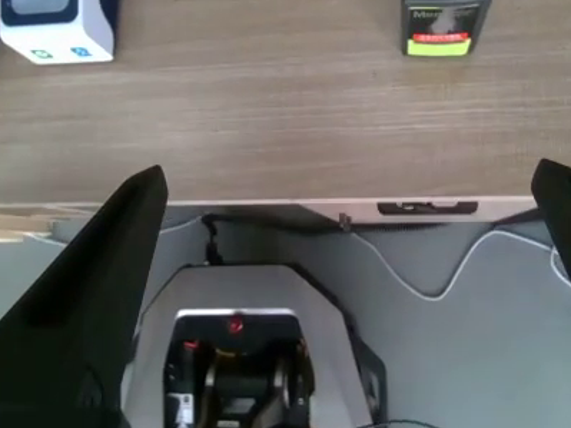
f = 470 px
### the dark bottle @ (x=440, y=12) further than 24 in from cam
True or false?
false

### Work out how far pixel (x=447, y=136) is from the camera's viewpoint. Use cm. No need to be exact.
From the viewpoint of this photo, pixel (x=447, y=136) is 41 cm away.

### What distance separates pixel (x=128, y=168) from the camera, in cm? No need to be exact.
The z-distance from the camera to pixel (x=128, y=168) is 47 cm.

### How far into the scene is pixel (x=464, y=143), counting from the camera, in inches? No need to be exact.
Pixel (x=464, y=143) lies at roughly 16 in from the camera.

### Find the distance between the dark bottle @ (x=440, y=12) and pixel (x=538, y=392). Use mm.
The segment joining the dark bottle @ (x=440, y=12) and pixel (x=538, y=392) has a length of 947 mm.

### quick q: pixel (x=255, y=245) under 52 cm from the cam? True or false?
false

